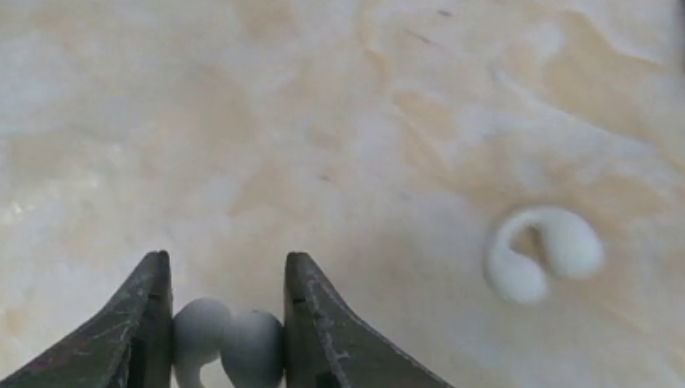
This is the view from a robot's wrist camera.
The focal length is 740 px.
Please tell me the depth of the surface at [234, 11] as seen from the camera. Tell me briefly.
About 8.4 inches.
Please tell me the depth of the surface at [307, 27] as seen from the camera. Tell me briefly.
About 8.4 inches.
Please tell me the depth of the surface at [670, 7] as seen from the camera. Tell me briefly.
About 8.8 inches.
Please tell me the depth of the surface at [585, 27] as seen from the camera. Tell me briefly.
About 8.6 inches.
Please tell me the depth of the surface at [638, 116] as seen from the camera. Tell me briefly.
About 8.4 inches.
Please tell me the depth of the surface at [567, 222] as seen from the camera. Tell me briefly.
About 7.7 inches.
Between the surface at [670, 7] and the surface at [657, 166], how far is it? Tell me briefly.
Straight line: 1.9 inches.
